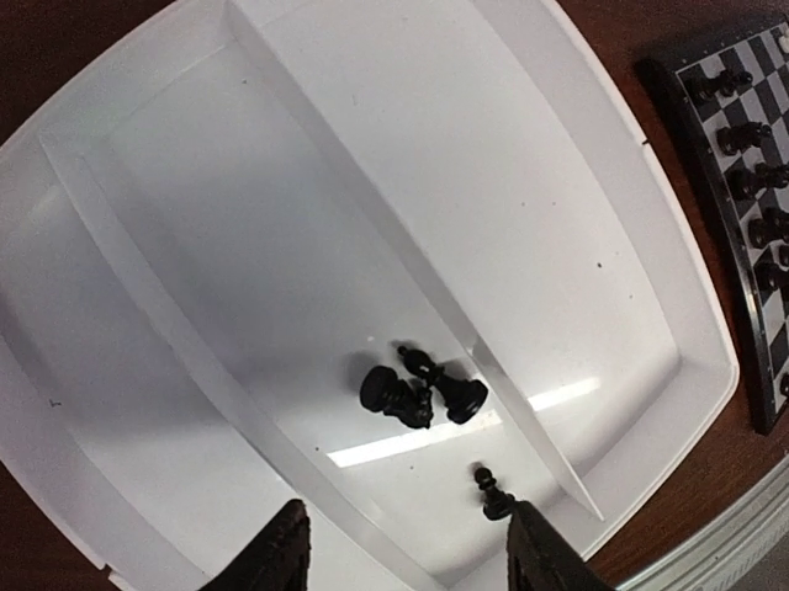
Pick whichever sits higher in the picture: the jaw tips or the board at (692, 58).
The board at (692, 58)
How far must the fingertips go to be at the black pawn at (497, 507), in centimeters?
Approximately 8.9cm
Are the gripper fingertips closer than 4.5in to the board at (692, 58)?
No
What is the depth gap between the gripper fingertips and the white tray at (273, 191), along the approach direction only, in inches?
Approximately 3.4in
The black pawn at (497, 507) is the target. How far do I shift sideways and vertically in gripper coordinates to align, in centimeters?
3.8cm to the right and 6.1cm down
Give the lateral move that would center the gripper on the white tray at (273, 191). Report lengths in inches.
2.0in to the left
